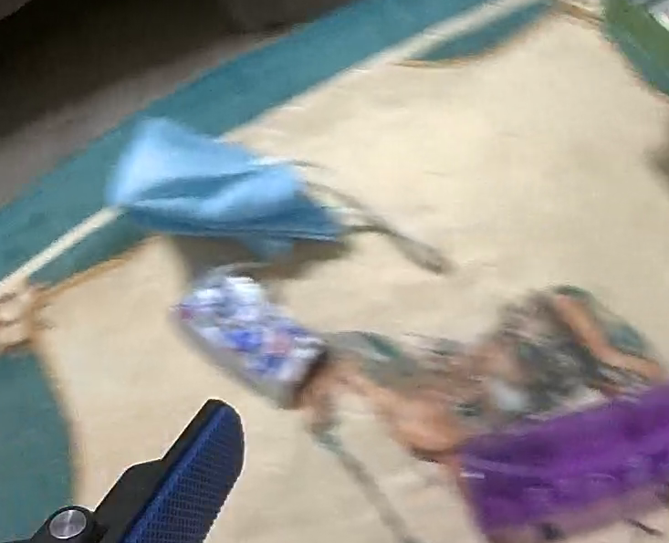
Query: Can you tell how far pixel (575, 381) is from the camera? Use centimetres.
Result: 17.7 cm
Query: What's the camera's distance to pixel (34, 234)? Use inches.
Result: 9.3 in
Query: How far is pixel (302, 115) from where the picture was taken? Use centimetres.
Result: 23.8 cm
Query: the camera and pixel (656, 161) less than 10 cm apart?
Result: no
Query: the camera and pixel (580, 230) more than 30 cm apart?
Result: no
